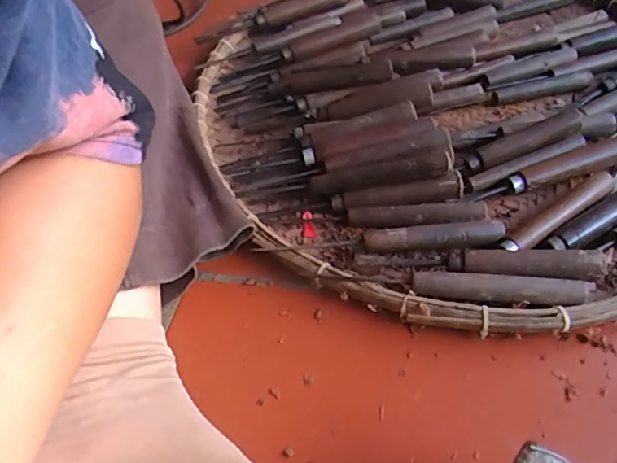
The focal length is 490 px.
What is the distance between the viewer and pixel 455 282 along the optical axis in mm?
327

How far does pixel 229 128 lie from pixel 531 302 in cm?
32.6

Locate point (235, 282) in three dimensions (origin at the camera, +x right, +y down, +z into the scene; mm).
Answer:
(-55, 39, 384)

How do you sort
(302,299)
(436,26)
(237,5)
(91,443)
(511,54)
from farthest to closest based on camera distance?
(237,5)
(436,26)
(511,54)
(302,299)
(91,443)

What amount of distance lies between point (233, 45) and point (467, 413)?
1.534 feet

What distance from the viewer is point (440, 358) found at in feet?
1.059

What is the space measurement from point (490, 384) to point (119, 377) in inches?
8.82

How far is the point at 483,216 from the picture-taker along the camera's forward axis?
37.5cm

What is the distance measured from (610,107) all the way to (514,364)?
293mm

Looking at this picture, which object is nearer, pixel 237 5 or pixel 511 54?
pixel 511 54

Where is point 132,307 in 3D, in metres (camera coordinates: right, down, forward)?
(-0.110, 0.048, 0.324)

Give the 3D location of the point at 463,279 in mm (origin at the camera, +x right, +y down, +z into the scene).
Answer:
(106, 33, 326)

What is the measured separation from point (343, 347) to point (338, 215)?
112 millimetres

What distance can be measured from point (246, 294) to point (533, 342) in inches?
8.18

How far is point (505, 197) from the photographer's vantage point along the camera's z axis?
0.403 metres

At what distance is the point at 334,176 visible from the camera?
15.63 inches

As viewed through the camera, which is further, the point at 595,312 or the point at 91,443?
the point at 595,312

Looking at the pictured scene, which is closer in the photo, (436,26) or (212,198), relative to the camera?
(212,198)

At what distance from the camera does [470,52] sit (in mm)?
494

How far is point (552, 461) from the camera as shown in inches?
8.27

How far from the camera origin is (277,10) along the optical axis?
0.592 metres

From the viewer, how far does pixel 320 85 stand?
0.489 meters

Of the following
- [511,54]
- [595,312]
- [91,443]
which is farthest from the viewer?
[511,54]
